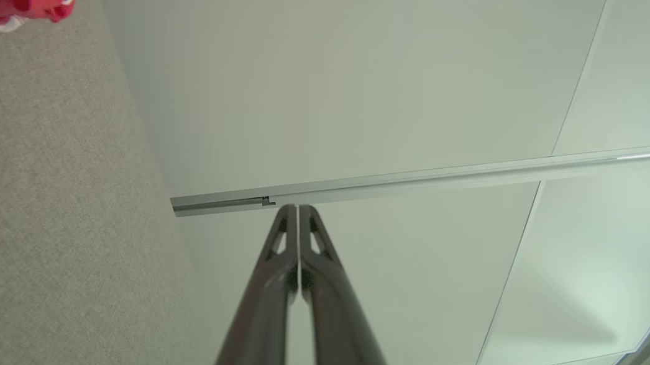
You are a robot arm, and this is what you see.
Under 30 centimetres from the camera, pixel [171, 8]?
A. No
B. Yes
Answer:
A
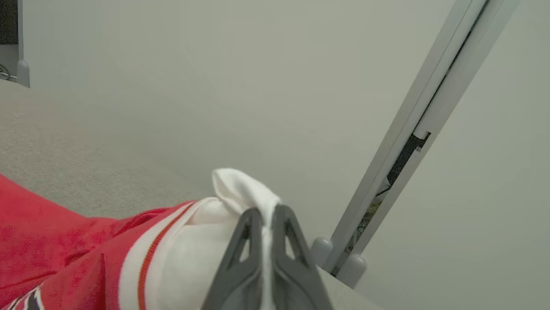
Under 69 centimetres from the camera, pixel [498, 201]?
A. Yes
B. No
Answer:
A
